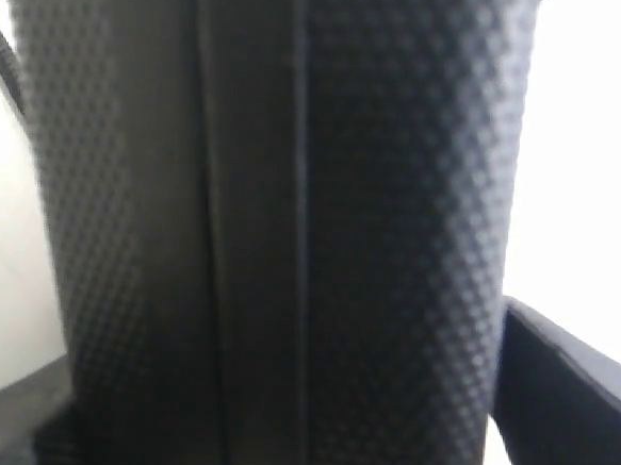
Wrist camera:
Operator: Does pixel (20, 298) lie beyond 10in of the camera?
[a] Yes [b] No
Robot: [b] No
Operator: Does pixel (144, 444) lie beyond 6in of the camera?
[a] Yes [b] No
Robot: [b] No
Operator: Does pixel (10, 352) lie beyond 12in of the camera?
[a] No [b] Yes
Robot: [a] No
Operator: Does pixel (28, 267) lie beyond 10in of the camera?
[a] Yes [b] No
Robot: [b] No
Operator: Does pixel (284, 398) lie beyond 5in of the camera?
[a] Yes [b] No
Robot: [b] No
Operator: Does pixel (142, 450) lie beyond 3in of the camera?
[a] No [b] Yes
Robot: [a] No
